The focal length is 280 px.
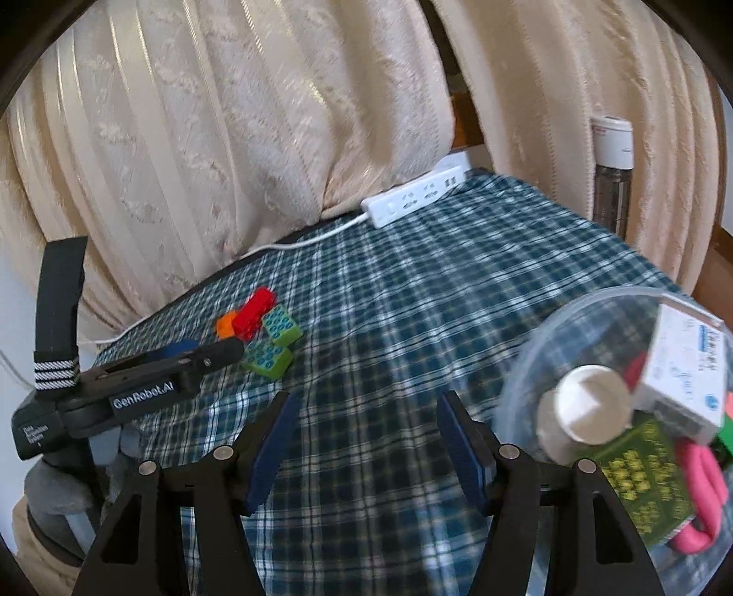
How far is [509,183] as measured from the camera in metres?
0.381

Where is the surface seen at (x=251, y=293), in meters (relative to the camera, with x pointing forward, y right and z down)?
(0.407, -0.181, -0.044)

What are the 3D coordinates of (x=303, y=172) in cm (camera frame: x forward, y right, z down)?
(39.1, -10.1, -23.5)

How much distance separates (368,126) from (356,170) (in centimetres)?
8.5

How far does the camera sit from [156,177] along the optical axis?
372mm

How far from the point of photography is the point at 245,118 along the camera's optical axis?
0.296m

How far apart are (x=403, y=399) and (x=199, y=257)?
533 mm

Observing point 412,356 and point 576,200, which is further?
point 576,200

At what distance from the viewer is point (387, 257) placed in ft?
1.105

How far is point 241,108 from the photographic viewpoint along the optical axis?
0.283m

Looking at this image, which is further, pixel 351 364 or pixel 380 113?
pixel 380 113

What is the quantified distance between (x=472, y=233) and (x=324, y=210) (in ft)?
0.892

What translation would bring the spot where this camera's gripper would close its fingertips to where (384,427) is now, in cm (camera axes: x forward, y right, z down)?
(5.3, 0.9, 3.5)

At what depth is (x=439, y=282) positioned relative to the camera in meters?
0.271

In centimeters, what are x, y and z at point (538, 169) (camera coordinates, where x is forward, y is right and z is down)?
(41.4, 32.7, -29.5)

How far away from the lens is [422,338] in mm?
228

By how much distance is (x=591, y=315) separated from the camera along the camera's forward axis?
0.502 feet

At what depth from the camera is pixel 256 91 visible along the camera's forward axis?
27.8 centimetres

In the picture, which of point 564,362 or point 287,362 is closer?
point 564,362

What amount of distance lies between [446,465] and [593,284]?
20.4 cm

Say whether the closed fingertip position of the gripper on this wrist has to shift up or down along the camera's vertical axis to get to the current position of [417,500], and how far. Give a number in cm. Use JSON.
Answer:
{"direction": "down", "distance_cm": 6.7}

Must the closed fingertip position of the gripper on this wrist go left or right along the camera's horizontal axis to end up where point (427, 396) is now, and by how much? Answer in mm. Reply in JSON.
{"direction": "right", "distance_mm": 40}

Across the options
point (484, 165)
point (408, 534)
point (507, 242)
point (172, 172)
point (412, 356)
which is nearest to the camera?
point (408, 534)

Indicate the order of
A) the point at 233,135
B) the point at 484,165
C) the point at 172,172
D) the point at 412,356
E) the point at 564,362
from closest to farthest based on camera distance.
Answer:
the point at 564,362
the point at 412,356
the point at 233,135
the point at 172,172
the point at 484,165

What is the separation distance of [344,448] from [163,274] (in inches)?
23.29

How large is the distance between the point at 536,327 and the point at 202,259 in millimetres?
598

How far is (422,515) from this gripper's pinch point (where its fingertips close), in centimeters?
7.8
